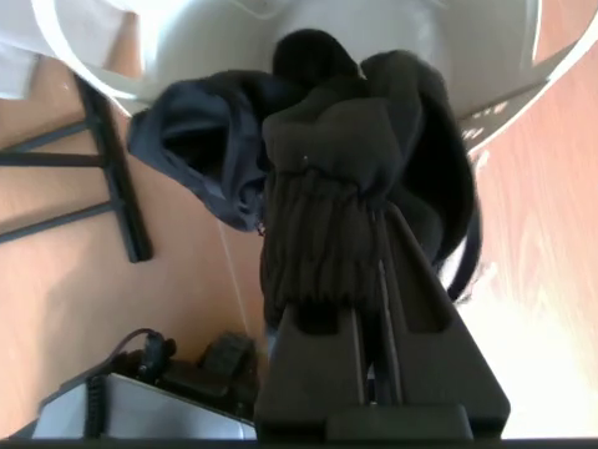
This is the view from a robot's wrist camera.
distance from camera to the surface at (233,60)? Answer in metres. The surface at (233,60) has a depth from the camera of 0.617 m.
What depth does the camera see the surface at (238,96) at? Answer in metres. In this image, the depth of the surface at (238,96) is roughly 0.395 m.
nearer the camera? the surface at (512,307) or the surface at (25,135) Comparing the surface at (512,307) with the surface at (25,135), the nearer to the camera is the surface at (512,307).
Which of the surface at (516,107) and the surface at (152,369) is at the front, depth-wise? Of the surface at (516,107) and the surface at (152,369), the lower depth value goes to the surface at (516,107).
